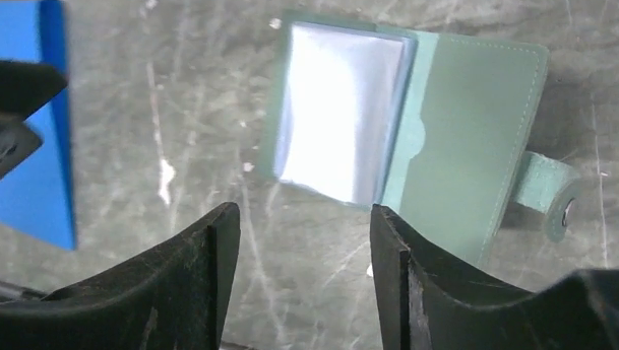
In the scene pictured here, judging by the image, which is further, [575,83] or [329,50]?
[329,50]

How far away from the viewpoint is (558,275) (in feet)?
0.69

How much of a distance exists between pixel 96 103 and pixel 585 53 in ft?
1.15

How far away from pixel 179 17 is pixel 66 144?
0.18 m

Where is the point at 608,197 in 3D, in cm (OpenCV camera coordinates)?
(13.5, 1.0, 19.4)

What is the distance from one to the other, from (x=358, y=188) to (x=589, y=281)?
22.1 cm

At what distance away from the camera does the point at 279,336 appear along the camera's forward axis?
31.0 cm

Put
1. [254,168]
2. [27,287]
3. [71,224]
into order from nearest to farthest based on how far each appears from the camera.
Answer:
[254,168], [71,224], [27,287]

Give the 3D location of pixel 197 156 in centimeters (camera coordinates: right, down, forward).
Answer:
(-8.0, -1.3, 32.1)

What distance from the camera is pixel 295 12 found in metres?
0.26

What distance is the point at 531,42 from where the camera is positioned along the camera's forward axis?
19.9 centimetres

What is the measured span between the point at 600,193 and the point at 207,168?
23.8 cm

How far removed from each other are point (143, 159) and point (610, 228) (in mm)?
312

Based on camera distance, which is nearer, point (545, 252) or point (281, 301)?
point (545, 252)

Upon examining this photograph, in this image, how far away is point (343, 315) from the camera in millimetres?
280

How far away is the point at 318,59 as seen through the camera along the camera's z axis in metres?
0.25

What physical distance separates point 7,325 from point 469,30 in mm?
217

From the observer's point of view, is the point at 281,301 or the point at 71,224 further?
the point at 71,224

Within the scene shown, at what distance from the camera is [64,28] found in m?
0.38

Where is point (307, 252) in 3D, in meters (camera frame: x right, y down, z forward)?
(-0.001, 0.049, 0.285)

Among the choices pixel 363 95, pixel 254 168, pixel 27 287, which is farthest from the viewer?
pixel 27 287

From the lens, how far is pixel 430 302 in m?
0.07

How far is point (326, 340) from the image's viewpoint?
0.29 metres
